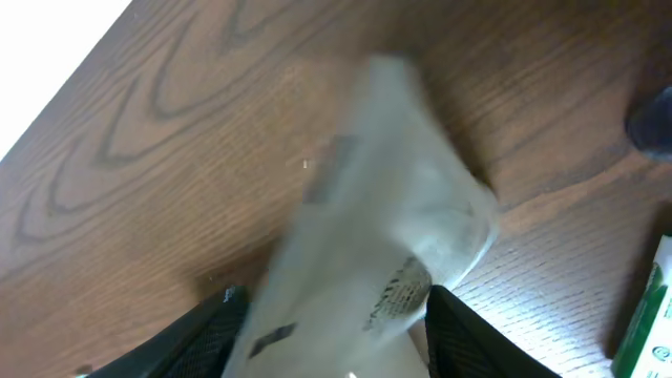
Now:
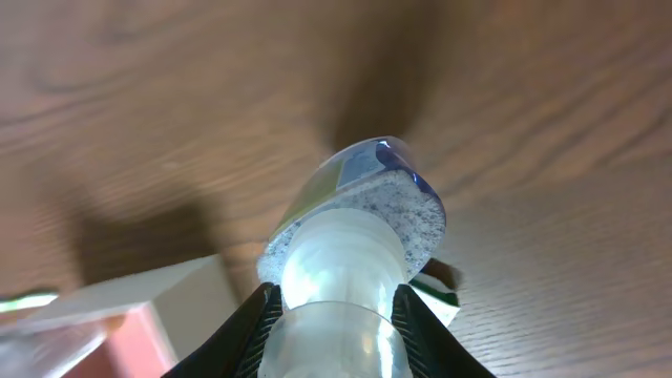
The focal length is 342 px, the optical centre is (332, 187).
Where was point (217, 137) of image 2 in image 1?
[360, 116]
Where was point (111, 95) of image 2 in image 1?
[230, 101]
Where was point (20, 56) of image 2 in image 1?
[138, 88]
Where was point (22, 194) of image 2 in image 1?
[139, 237]
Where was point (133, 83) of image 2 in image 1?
[254, 82]
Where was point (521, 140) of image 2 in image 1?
out of view
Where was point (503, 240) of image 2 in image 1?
out of view
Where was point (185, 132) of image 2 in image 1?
[318, 122]
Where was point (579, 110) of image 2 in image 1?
out of view
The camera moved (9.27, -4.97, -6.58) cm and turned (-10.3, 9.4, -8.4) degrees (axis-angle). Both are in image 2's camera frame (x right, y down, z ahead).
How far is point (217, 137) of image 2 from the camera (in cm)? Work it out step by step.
Same point in image 1: (360, 116)
Lens distortion: small
Without the rotation = (360, 116) rotated by (10.3, -9.4, 8.4) degrees = (319, 50)
Disparity in x = 319 - 217 = 102 px
Pixels from centre = 319 - 332 = -13 px
Depth = (focal length × move right - pixels from centre × move ahead) / disparity = (342 × 9.27 - (-13) × (-6.58)) / 102 = (3170.34 - 85.54) / 102 = 3084.8 / 102 = 30.2 cm
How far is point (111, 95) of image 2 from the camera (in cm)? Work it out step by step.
Same point in image 1: (230, 101)
Lens distortion: small
Without the rotation = (230, 101) rotated by (10.3, -9.4, 8.4) degrees = (176, 3)
Disparity in y = 3 - 95 = -92 px
Pixels from centre = 3 - 187 = -184 px
Depth = (focal length × move down - pixels from centre × move ahead) / disparity = (342 × (-4.97) - (-184) × (-6.58)) / (-92) = (-1699.74 - 1210.72) / (-92) = -2910.46 / (-92) = 31.6 cm
